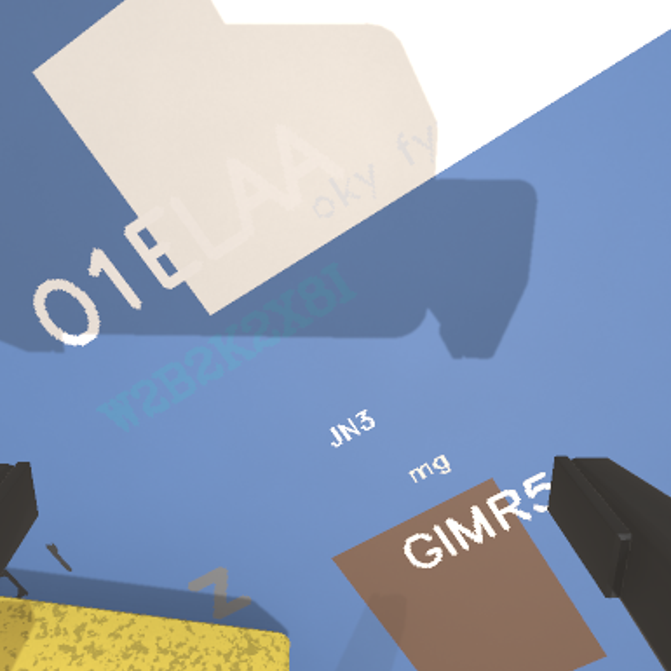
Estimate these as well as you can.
required lateral move for pixel [454, 61]:
right
end effector to pixel [454, 61] axial (mm):
34
pixel [471, 638] sideways correction (mm; count right as positive):
47
Wrist-cam up/down from the gripper axis toward pixel [471, 638]:
down
